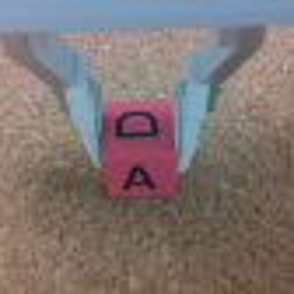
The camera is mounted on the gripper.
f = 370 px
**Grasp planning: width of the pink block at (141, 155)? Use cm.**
Around 3.3 cm.

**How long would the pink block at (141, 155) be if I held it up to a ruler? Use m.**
Around 0.047 m.

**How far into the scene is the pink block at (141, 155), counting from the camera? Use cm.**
Around 17.3 cm.

